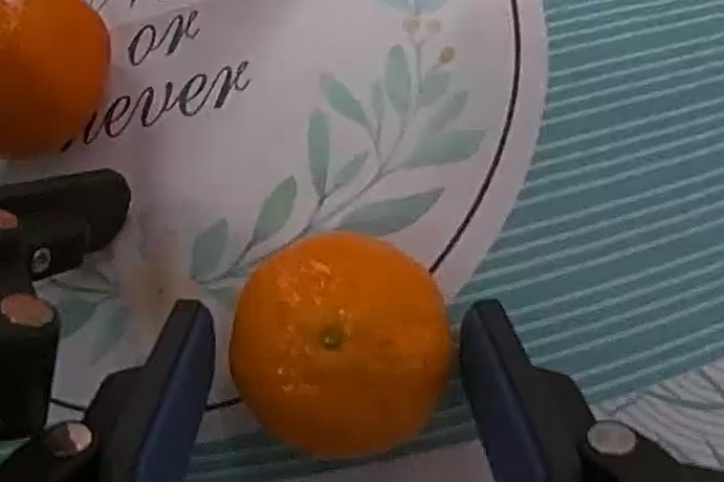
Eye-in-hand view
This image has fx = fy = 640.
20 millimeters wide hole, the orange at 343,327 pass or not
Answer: No
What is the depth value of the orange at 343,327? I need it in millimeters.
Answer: 98
